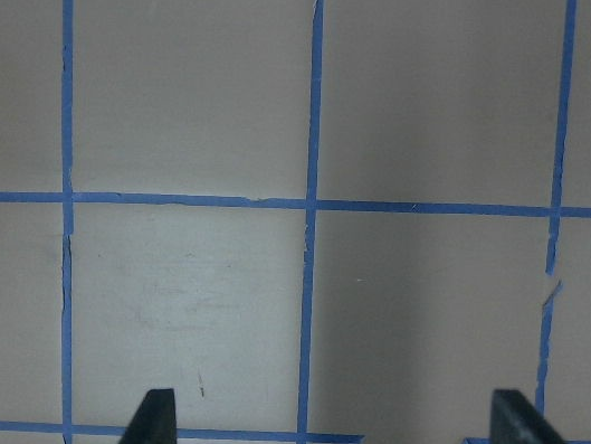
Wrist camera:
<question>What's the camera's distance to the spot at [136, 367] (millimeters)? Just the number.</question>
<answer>526</answer>
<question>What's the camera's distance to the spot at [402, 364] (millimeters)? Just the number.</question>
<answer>528</answer>
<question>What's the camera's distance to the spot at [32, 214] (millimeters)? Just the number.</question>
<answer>510</answer>
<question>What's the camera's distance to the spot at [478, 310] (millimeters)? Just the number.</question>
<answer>524</answer>
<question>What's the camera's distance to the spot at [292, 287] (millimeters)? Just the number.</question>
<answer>520</answer>
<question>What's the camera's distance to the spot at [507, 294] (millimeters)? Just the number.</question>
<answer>522</answer>
